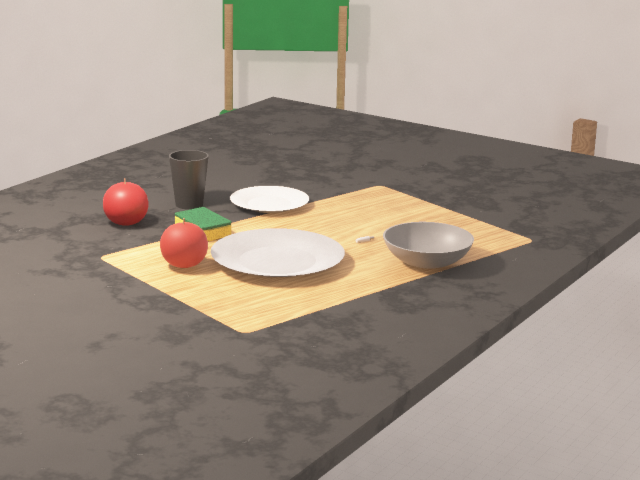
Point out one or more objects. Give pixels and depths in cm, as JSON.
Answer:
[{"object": "bowl", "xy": [428, 241], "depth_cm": 234.0}]

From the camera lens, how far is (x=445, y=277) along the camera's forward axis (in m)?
2.227

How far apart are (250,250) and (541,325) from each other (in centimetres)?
199.4

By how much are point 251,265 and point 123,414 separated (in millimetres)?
543

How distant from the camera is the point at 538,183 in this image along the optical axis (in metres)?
2.712

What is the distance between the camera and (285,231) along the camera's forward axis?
2365 millimetres

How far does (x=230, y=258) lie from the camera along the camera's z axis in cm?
226.0

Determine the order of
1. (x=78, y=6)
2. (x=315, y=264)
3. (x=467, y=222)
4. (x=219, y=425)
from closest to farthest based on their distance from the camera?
1. (x=219, y=425)
2. (x=315, y=264)
3. (x=467, y=222)
4. (x=78, y=6)

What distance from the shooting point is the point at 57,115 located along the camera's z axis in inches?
195.33

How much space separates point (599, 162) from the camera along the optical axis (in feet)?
9.374

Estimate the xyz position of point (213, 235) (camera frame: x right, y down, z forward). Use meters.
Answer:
(-0.184, -0.008, 2.361)

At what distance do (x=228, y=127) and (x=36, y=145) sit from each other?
212.2 centimetres

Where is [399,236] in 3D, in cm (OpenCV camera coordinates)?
(13.6, -0.6, 232.9)

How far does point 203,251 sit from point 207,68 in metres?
2.773

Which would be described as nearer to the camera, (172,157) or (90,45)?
(172,157)

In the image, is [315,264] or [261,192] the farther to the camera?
[261,192]

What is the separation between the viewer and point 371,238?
7.804 ft

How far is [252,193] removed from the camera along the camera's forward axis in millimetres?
2582
